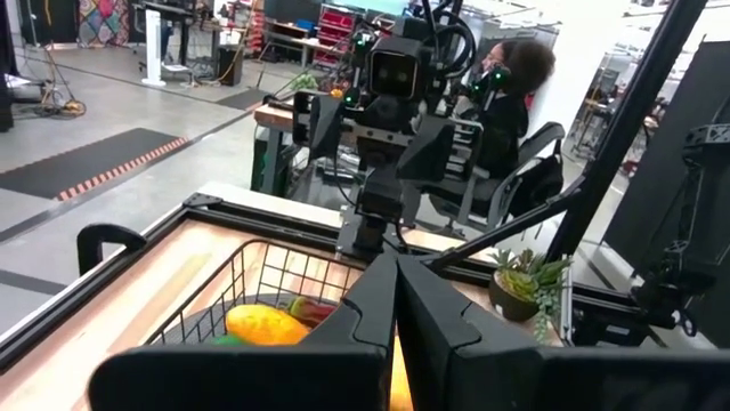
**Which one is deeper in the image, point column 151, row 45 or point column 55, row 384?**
Point column 151, row 45.

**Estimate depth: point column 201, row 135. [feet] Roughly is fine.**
Approx. 12 feet.

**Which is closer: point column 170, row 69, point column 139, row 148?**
Point column 139, row 148.

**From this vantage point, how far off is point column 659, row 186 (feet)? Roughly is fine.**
Approx. 9 feet.

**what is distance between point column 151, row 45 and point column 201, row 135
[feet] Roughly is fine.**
Approx. 7 feet.

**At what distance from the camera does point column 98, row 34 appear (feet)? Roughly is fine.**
Approx. 17 feet.

